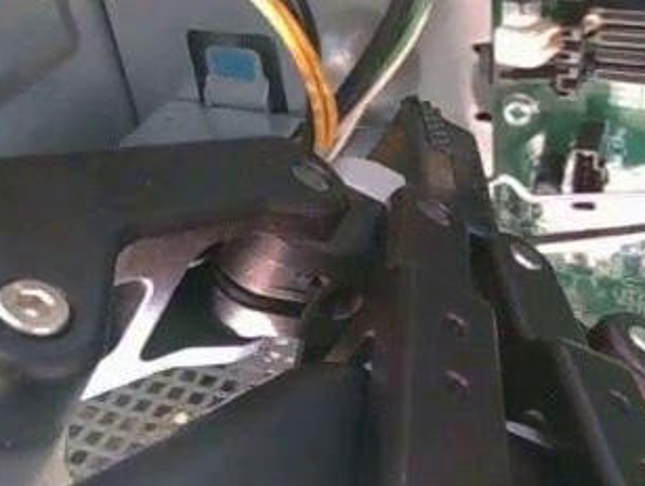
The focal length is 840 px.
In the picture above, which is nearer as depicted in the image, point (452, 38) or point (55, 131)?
point (452, 38)

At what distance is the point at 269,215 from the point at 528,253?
4.6cm

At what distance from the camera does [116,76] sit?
0.23m

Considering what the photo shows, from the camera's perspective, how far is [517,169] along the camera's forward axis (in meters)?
0.19

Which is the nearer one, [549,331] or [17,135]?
[549,331]

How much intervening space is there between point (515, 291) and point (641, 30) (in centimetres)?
6.6

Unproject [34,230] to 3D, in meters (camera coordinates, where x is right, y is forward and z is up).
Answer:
(-0.029, 0.084, 0.001)

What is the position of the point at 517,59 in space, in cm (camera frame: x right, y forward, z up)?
(3.6, 15.1, 3.4)

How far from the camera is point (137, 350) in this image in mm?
103

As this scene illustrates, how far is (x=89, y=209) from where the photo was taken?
0.298 feet

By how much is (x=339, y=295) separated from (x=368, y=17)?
98 mm

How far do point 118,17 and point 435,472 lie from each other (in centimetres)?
18.1

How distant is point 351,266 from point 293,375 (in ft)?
0.10

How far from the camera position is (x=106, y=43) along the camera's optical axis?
0.742 ft

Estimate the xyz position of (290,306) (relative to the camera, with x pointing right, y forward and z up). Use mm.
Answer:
(-4, 117, -9)

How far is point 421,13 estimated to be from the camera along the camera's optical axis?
0.17m

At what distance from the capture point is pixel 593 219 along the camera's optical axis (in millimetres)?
189

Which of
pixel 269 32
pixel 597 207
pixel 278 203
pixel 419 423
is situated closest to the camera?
pixel 419 423

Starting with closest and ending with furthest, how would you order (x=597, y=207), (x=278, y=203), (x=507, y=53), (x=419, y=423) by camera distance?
1. (x=419, y=423)
2. (x=278, y=203)
3. (x=507, y=53)
4. (x=597, y=207)

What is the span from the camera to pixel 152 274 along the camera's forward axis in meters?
0.10

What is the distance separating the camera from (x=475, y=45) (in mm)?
184

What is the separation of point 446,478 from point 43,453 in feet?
0.12
